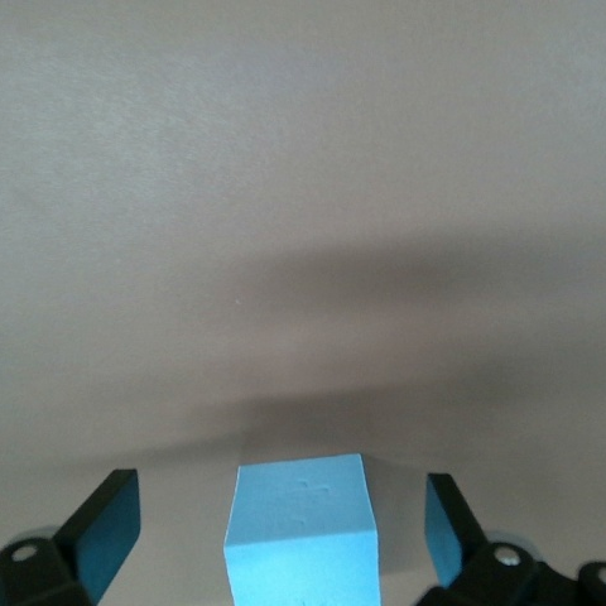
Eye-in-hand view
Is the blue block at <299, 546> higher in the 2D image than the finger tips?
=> No.
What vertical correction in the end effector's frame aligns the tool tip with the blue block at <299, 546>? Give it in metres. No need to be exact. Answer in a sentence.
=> For the arm to point straight at the blue block at <299, 546>, its up/down shift in the tool frame is 0.04 metres down.
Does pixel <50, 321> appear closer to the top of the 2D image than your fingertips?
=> Yes.
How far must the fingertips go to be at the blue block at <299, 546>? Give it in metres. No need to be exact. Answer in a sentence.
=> Right now, the blue block at <299, 546> is 0.04 metres from the gripper tips.
